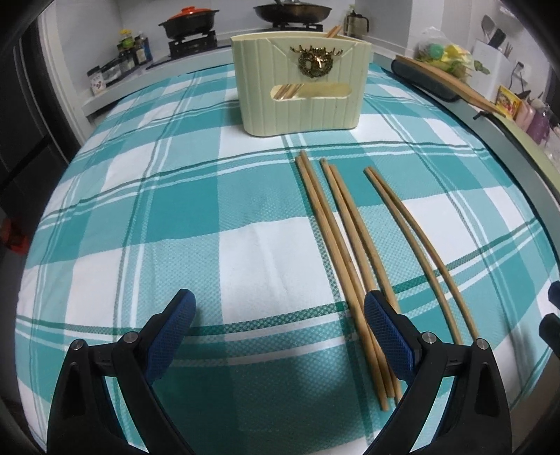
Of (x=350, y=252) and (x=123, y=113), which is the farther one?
(x=123, y=113)

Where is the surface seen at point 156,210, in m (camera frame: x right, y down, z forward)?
(-0.120, -0.021, 0.188)

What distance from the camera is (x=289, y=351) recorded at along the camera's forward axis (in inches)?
4.69

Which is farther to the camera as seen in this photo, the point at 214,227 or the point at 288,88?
the point at 288,88

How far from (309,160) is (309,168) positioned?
0.061 feet

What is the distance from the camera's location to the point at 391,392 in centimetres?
9.6

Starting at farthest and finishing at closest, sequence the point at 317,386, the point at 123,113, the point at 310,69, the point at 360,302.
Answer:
the point at 123,113, the point at 310,69, the point at 360,302, the point at 317,386

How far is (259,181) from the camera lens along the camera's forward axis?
0.662ft

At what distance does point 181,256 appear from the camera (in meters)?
0.160

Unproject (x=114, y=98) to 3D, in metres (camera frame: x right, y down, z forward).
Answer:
(-0.533, -0.433, 0.449)

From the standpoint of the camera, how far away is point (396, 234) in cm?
16.5

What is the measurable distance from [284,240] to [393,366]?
4.63 inches

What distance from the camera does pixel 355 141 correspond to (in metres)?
0.241

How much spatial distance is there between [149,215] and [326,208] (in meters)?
0.167

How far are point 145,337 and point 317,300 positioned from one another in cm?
10.6

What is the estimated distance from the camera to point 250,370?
0.371ft

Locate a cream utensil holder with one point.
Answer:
(301, 84)

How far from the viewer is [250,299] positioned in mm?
140
